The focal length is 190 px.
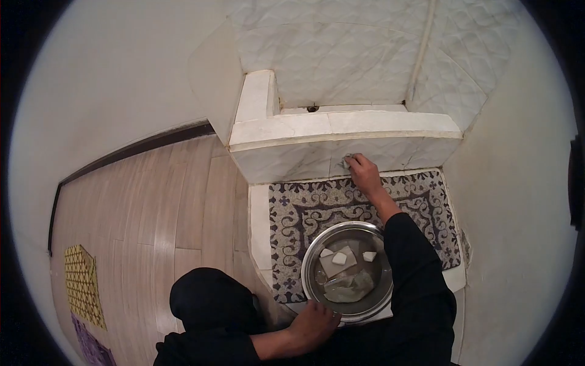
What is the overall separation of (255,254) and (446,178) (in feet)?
2.532

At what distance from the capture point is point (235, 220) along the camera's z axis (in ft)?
2.366

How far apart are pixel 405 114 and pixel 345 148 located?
0.797 ft

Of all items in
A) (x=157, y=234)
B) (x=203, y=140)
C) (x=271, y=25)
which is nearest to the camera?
(x=271, y=25)

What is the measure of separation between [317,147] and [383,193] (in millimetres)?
219

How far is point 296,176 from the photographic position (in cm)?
63.7

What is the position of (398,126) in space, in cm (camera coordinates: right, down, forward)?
(30.4, -16.3, 46.0)

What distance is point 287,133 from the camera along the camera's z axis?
1.577 feet

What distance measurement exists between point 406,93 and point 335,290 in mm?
913

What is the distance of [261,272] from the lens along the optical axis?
53.0 centimetres

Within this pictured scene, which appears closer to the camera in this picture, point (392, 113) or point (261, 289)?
point (392, 113)

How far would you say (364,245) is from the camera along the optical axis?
51.8cm

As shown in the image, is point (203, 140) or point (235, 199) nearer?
point (235, 199)

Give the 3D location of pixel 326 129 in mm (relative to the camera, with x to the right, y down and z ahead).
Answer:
(90, -141, 476)

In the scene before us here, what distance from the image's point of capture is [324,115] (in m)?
0.510

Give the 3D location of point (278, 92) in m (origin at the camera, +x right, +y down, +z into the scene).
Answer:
(-0.062, -0.408, 0.782)

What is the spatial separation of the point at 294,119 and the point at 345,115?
14.8 cm

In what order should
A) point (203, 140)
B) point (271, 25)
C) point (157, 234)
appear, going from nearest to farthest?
point (271, 25)
point (157, 234)
point (203, 140)

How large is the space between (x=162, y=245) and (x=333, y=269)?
2.404 feet

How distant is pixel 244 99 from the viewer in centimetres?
58.0

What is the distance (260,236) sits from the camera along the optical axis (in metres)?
0.574

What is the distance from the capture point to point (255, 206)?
0.625 metres

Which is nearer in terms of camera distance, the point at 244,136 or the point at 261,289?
the point at 244,136
